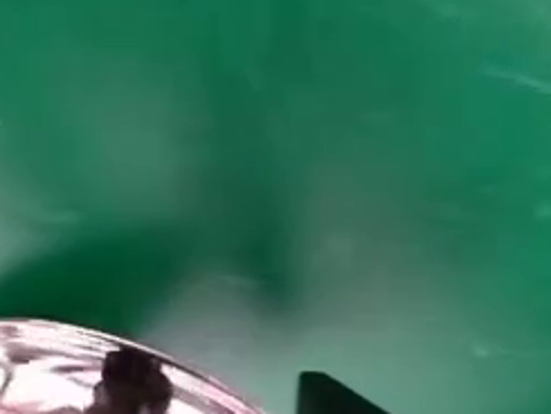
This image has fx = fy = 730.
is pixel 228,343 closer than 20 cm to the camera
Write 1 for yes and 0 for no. 1
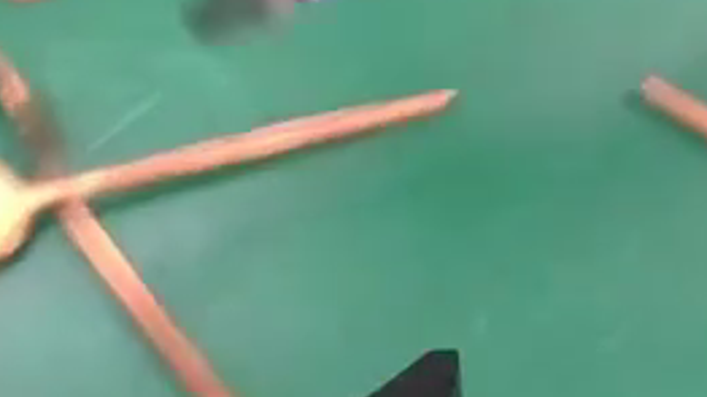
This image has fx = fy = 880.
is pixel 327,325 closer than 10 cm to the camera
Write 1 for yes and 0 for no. 0
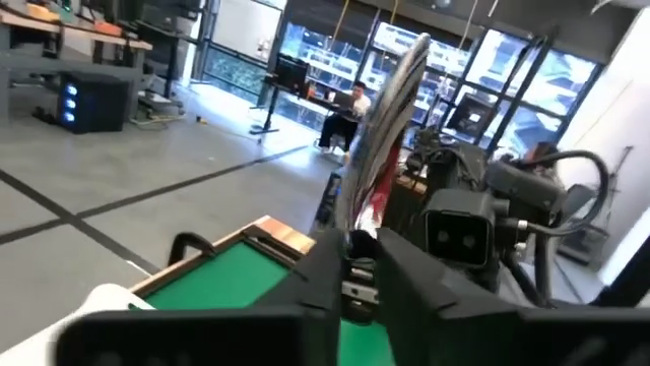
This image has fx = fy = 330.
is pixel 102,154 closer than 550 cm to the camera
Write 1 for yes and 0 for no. 1
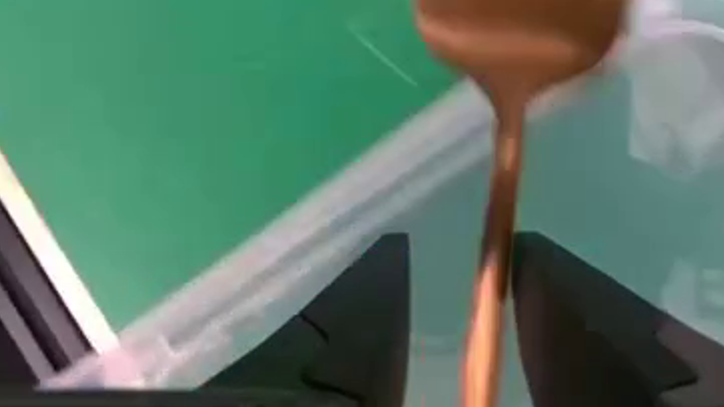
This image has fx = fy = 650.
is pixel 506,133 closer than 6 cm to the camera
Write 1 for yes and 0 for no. 0
